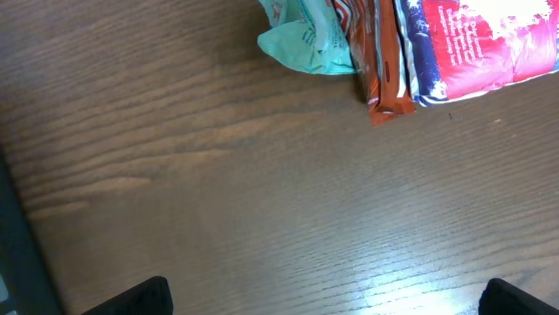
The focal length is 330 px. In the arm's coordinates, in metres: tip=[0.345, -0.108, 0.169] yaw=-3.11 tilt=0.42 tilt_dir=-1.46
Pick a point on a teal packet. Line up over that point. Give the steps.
Teal packet: pixel (304, 41)
Going straight down, the gripper lands at: (328, 213)
Offset right in the picture ~ -0.018 m
Offset up in the picture ~ 0.125 m
Picture right, in the arm's axes = (cos(yaw), sin(yaw)) = (cos(-3.11), sin(-3.11)) = (-1.000, -0.032)
Picture up, in the arm's axes = (-sin(yaw), cos(yaw)) = (0.032, -1.000)
Move = offset right * picture right + offset up * picture up = -0.018 * (-1.000, -0.032) + 0.125 * (0.032, -1.000) = (0.022, -0.124) m
New position = tip + move = (0.345, -0.108) + (0.022, -0.124) = (0.367, -0.232) m
Distance to move = sqrt(0.022**2 + (-0.124)**2) = 0.126 m
Lined up before the move (within 0.02 m)? 0.126 >= 0.02, so no
